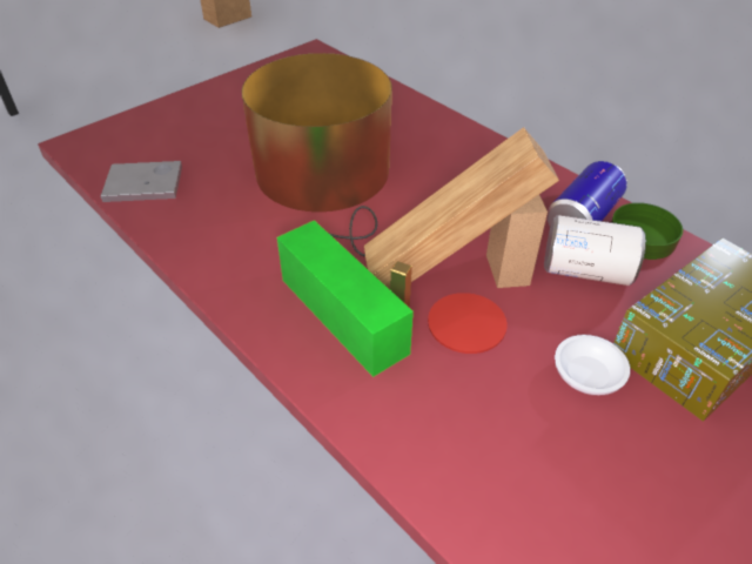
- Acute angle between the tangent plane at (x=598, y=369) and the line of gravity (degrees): 89
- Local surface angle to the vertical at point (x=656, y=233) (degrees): 90
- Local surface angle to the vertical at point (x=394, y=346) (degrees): 0
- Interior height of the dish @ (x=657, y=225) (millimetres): 21
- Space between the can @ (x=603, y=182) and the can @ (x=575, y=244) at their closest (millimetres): 5
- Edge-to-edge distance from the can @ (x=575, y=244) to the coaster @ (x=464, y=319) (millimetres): 83
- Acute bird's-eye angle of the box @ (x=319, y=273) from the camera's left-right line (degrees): 53
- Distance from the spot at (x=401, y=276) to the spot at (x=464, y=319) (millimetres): 99
